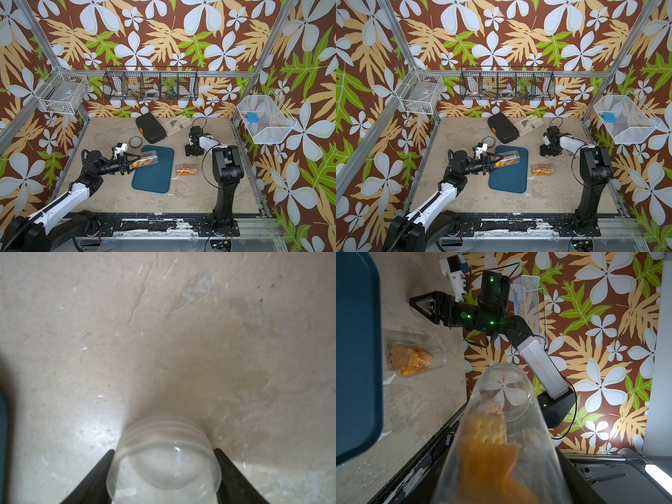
**Using depth, how far is the point at (167, 294) from the point at (256, 304) (centimeters)? Roughly is fine.**
5

**From where this photo was taken, how far away is the point at (328, 378) (centimeters)? Roughly is fine.**
9

**Estimate depth: the point at (167, 294). [centimeters] Roughly is fine.**
8

**Estimate the true distance between the point at (259, 372) and the point at (213, 390). [centimeters] Roughly is fine.**
3

**What distance separates the point at (256, 304) from the camera (centimeters)? Roughly is fine.**
8

**I want to know how far the point at (299, 288) is from the camera. [centimeters] Roughly is fine.**
8

**Is it more than 20 centimeters from the camera to the point at (106, 337)? Return a boolean.**
False

